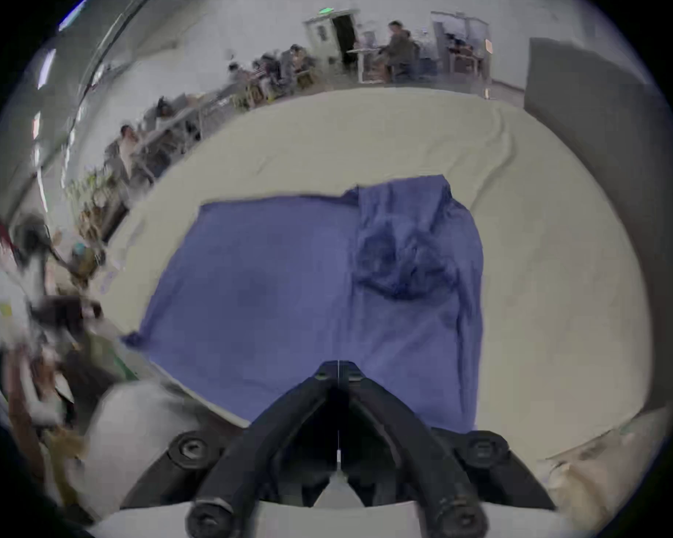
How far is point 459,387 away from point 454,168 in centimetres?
38.7

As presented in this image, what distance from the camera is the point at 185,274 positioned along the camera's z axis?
335mm

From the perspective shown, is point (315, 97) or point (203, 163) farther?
point (315, 97)

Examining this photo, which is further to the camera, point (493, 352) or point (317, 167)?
point (317, 167)

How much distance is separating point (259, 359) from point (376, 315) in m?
0.15

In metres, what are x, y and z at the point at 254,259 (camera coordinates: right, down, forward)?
(-0.130, -0.015, 0.314)

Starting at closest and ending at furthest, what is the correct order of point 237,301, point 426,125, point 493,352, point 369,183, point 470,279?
point 493,352, point 470,279, point 237,301, point 369,183, point 426,125

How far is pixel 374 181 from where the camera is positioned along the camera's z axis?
0.36 meters

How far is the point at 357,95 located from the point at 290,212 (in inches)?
33.99

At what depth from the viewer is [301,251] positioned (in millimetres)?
303

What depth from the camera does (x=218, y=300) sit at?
28.8 centimetres

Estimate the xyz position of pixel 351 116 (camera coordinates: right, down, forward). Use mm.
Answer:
(50, -523, 589)

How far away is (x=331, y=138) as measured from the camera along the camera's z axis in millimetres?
503

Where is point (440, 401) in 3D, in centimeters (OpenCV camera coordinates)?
(10.7, 13.5, 16.8)

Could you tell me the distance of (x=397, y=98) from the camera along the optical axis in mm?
660

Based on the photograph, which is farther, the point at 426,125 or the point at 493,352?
the point at 426,125

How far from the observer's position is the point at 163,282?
0.34m

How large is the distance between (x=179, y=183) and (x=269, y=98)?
4.45 m

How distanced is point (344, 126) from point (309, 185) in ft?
1.03

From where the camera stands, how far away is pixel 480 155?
363 mm

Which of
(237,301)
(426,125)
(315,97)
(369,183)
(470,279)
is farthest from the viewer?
(315,97)

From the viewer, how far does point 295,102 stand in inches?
35.78

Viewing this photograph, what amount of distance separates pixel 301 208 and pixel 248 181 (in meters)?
0.22
